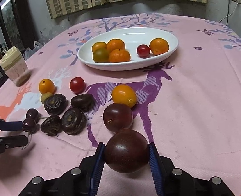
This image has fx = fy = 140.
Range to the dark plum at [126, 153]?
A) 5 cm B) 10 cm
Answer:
B) 10 cm
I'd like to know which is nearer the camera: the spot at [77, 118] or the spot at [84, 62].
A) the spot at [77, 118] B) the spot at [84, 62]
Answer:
A) the spot at [77, 118]
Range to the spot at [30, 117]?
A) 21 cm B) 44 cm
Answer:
A) 21 cm
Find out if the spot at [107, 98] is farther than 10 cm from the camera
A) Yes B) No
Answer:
A) Yes
